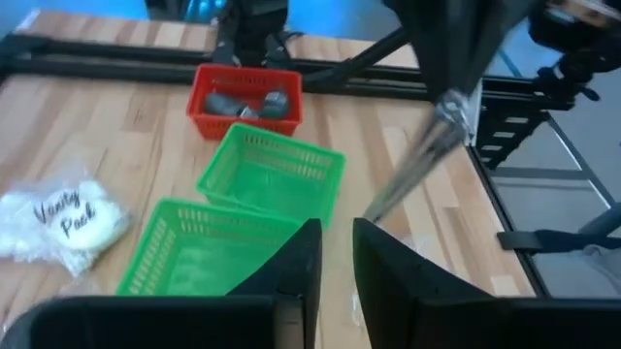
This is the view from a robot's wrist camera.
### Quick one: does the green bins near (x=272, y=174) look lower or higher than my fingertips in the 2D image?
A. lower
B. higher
B

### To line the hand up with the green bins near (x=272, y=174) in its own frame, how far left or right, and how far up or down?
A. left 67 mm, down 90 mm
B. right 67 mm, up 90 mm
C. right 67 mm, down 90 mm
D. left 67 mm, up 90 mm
A

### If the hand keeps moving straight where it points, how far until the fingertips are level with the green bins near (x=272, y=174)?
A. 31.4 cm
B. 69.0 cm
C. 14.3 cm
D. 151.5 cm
A

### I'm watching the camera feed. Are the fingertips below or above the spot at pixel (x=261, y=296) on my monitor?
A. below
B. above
B

